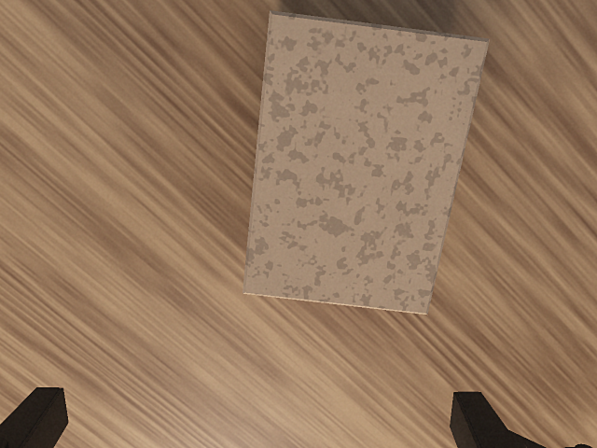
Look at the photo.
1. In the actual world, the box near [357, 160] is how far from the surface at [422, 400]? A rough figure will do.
Best guess: 11 centimetres.
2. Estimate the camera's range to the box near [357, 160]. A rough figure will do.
Estimated at 14 centimetres.
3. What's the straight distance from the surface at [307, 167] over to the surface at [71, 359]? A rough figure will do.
approx 12 centimetres
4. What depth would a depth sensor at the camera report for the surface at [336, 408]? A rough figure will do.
The surface at [336, 408] sits about 21 centimetres away.
